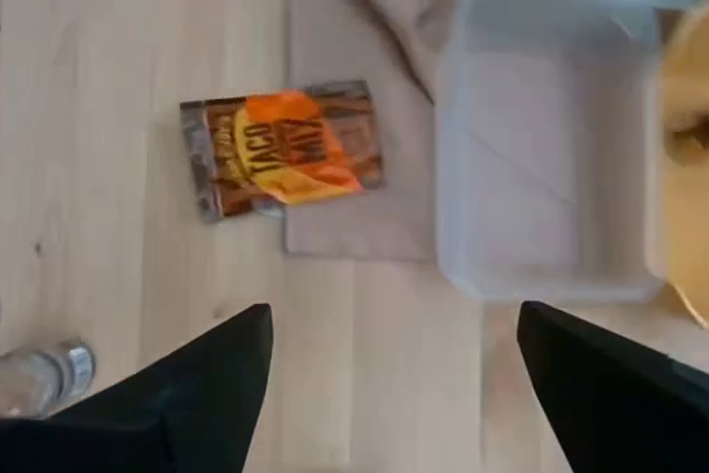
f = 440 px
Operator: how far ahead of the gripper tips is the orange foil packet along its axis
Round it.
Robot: 8 inches.
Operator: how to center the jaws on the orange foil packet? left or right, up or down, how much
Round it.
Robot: Left: 2 inches and up: 1 inch.
